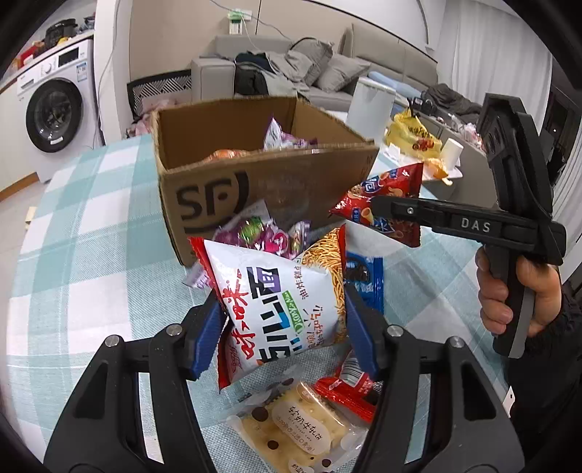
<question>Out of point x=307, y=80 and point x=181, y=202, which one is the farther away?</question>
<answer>point x=307, y=80</answer>
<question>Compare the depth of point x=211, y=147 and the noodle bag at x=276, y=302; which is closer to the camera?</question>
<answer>noodle bag at x=276, y=302</answer>
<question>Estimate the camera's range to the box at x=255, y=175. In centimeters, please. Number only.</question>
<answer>17.7</answer>
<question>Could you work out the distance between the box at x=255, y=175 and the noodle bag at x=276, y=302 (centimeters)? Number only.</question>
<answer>11.1</answer>
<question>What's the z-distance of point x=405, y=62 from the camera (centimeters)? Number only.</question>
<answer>218.1</answer>
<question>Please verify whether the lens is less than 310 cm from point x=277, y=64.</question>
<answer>Yep</answer>
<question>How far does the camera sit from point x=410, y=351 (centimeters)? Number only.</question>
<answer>6.0</answer>
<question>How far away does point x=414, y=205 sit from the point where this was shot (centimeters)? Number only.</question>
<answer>16.6</answer>
